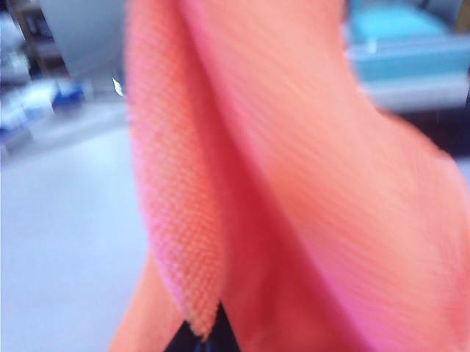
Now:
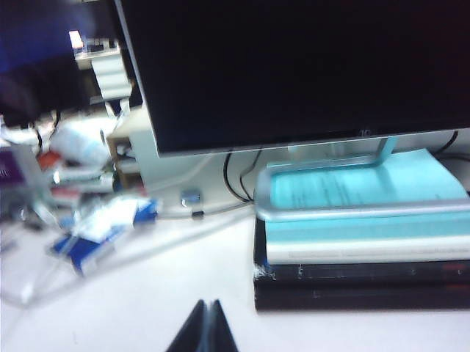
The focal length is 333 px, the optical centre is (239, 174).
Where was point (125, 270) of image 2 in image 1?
[43, 155]
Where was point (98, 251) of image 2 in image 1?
[8, 138]
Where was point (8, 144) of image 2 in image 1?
out of view
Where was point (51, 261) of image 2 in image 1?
out of view
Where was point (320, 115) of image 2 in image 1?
out of view
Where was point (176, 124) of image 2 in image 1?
out of view
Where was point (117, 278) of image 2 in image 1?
[34, 163]
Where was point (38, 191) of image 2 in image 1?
out of view
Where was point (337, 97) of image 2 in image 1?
out of view
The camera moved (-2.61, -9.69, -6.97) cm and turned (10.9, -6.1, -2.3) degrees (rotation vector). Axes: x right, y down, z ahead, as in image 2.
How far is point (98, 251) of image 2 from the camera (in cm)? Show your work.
Match in image 1: (8, 138)
Lens distortion: small
With the camera's turn undone = (8, 138) rotated by (-10.9, 6.1, 2.3) degrees = (58, 194)
Parallax in y = 194 - 251 = -57 px
Pixels from centre = 194 - 174 = 20 px
Depth = (focal length · move down - pixels from centre · move ahead) / parallax = (333 · (-9.69) - 20 · (-6.97)) / (-57) = (-3226.77 - (-139.4)) / (-57) = -3087.37 / (-57) = 54.2 cm
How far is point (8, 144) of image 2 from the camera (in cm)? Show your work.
Match in image 1: out of view, so can't triangulate
Depth ≈ 63.7 cm
